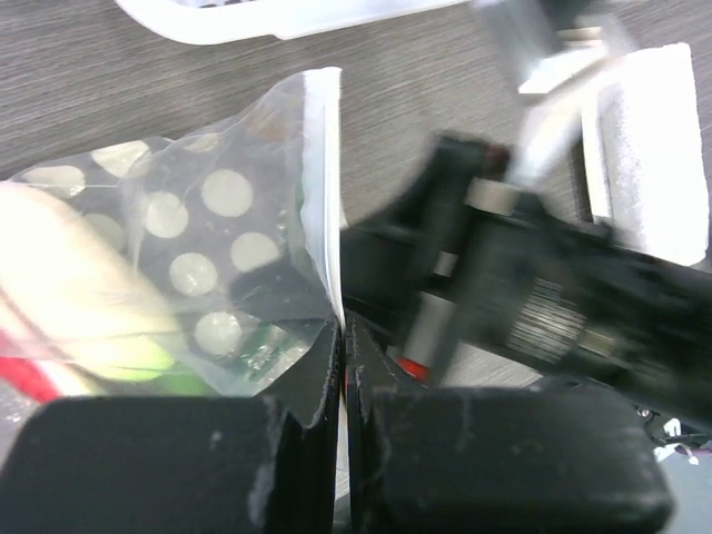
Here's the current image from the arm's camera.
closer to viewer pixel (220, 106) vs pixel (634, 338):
pixel (634, 338)
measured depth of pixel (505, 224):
14.0 cm
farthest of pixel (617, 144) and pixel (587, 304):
pixel (617, 144)
